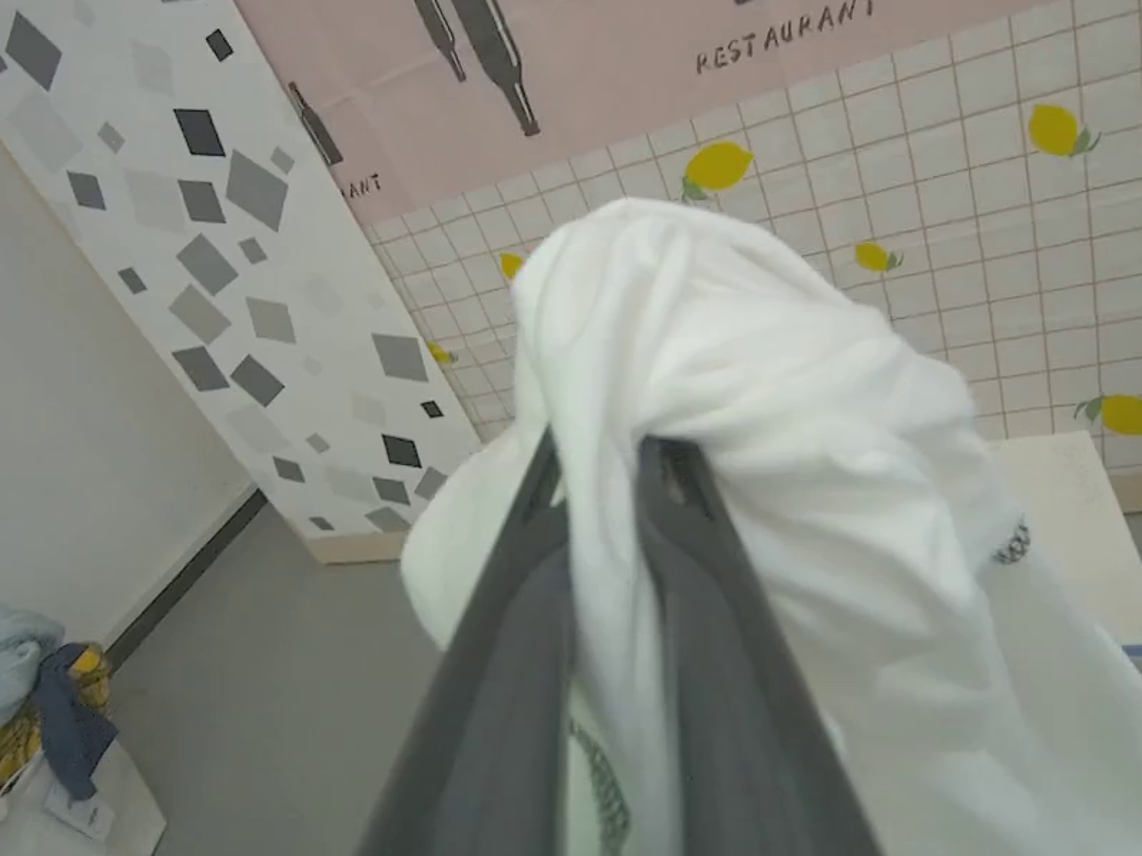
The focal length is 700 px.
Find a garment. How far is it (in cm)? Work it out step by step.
Position in the image: (76, 729)
Opposite edges: (61, 649), (91, 797)
Apparent size = √((91 − 61)² + (797 − 649)²) = 151 px
Physical size ≈ 20.1 cm
Depth = focal length × physical size / apparent size = 700 × 20.1 / 151 = 93.2 cm
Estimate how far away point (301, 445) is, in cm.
119.0
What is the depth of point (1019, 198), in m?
0.68
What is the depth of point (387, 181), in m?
0.86
